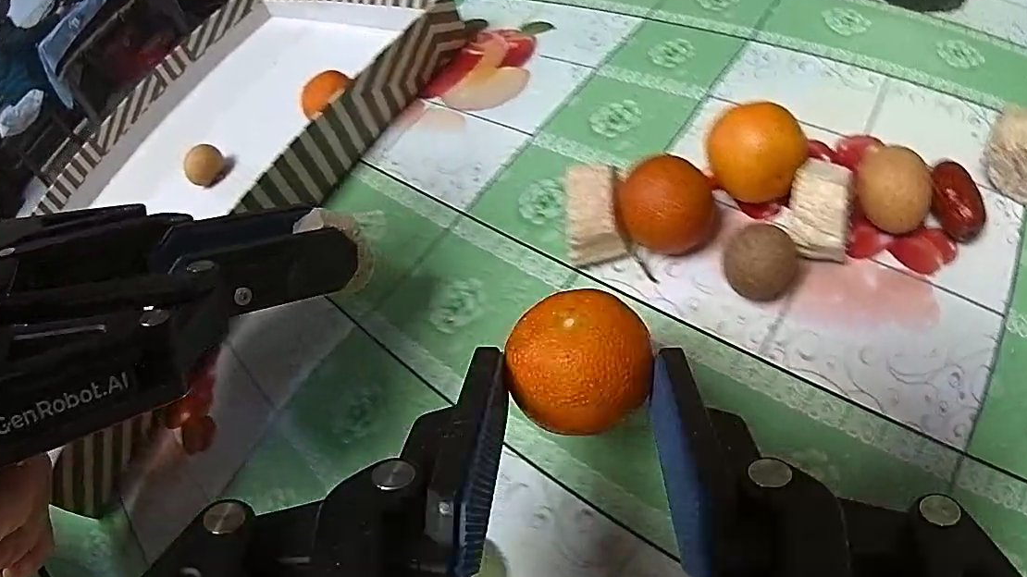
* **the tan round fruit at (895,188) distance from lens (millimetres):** 151
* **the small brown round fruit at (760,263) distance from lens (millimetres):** 152
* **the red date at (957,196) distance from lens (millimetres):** 148
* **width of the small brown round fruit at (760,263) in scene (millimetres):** 22
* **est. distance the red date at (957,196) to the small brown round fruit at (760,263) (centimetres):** 7.1
